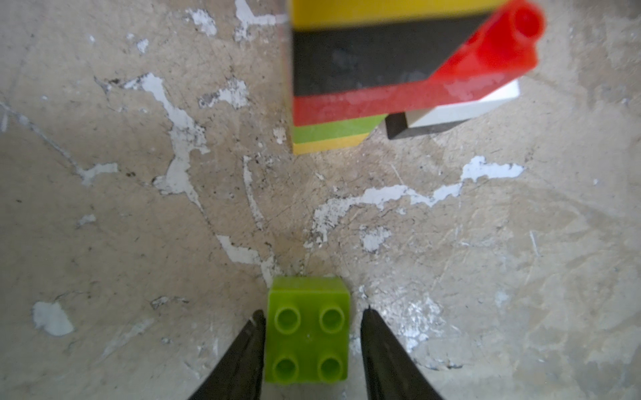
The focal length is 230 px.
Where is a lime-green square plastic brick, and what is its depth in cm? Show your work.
Location: (308, 304)
Endpoints: (266, 329), (348, 332)
Apparent size = √((348 - 266)² + (332 - 329)²) = 82 px
Physical size ≈ 3.1 cm
Depth = focal length × physical size / apparent size = 230 × 3.1 / 82 = 8.7 cm
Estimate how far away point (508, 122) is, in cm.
12.0
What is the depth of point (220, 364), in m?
0.066
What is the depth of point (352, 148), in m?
0.110
